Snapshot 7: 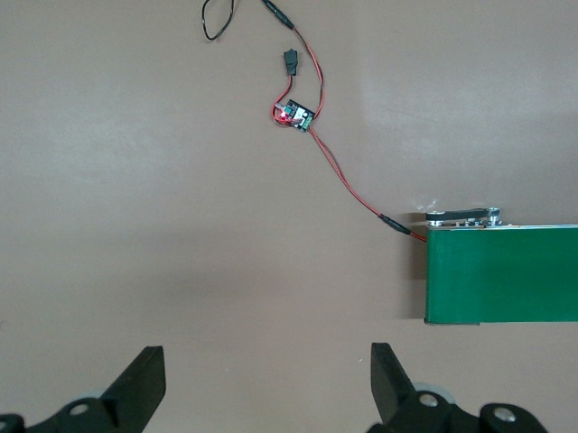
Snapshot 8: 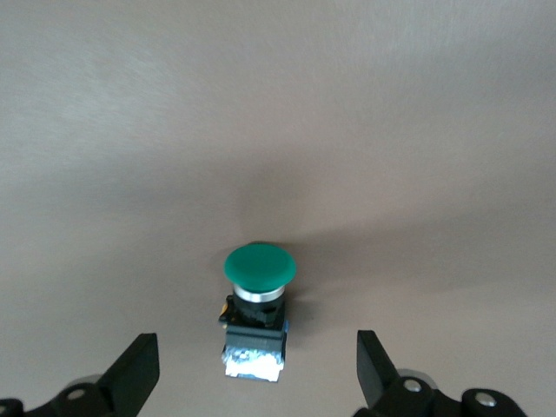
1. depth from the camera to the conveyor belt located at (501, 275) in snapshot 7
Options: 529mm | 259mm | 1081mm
529mm
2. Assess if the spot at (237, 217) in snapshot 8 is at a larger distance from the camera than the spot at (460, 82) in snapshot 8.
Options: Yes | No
Yes
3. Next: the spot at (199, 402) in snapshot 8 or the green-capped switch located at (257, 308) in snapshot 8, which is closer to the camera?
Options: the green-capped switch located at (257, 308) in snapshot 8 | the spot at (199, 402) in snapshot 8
the green-capped switch located at (257, 308) in snapshot 8
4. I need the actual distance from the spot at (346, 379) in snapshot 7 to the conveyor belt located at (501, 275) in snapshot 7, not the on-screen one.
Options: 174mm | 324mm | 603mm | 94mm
324mm
